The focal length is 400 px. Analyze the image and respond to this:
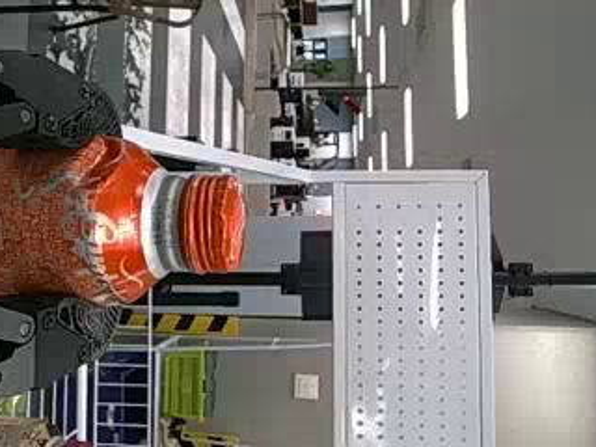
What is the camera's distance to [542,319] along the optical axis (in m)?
2.288

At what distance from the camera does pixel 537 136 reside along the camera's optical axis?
112.66 inches

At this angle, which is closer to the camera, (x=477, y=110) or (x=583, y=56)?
(x=583, y=56)

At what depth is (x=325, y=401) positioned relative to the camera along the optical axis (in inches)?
83.67

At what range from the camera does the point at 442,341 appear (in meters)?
0.514

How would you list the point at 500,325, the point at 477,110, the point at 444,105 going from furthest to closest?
the point at 444,105 > the point at 477,110 > the point at 500,325

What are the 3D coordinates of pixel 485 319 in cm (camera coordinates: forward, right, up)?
(51.5, 22.8, -11.8)

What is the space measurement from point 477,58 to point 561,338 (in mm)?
2717

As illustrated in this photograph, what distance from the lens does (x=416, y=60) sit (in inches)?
229.35

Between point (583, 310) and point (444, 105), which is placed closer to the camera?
point (583, 310)

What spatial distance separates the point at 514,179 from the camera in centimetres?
314.5

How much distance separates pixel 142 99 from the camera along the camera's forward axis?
2.755m

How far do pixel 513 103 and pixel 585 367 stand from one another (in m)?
1.964

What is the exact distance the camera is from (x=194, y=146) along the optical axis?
366 millimetres

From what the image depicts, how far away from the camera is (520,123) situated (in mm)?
3078

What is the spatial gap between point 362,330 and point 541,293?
2.667 metres

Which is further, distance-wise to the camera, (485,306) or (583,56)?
(583,56)

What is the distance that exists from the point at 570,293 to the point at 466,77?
2452 mm

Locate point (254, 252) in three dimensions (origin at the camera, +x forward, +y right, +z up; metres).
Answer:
(2.068, -0.230, -0.149)

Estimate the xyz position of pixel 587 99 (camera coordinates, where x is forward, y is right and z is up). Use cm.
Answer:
(238.1, 161.5, 69.5)

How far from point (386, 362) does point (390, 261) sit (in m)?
0.126

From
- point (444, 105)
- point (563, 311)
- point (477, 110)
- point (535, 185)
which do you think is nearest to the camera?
point (563, 311)

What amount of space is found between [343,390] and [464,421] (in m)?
0.150
